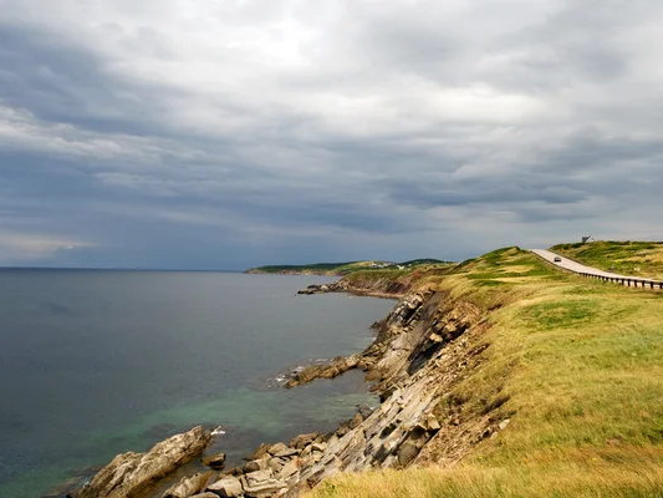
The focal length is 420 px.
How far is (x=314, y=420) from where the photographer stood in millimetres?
43712

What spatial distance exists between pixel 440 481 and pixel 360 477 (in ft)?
10.7

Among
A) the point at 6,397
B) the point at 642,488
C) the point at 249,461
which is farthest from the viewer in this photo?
the point at 6,397

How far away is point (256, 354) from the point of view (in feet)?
245

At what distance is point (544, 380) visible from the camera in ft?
64.9

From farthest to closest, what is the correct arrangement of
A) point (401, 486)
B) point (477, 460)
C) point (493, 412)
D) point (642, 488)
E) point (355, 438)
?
point (355, 438)
point (493, 412)
point (477, 460)
point (401, 486)
point (642, 488)

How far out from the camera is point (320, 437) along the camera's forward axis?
3695 centimetres

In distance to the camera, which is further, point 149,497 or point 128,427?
point 128,427

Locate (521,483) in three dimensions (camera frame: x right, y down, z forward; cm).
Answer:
(473, 583, 1044)

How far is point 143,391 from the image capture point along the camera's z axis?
53.6m

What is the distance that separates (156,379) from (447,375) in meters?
43.8

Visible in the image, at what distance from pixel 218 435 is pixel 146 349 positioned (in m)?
45.5

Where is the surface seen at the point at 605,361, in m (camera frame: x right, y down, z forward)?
(13.88, 5.73, 21.26)

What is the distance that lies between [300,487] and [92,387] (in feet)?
138

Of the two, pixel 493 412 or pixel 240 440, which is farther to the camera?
pixel 240 440

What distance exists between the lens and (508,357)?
990 inches

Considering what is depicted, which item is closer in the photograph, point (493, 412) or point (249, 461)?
point (493, 412)

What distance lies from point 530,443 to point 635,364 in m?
9.73

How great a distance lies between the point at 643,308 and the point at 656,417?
2003 centimetres

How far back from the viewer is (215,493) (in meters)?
27.5

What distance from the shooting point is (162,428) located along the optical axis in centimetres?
4175

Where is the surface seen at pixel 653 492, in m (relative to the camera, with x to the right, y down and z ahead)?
(6.91, 5.22, 8.97)

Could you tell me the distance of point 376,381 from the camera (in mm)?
56498
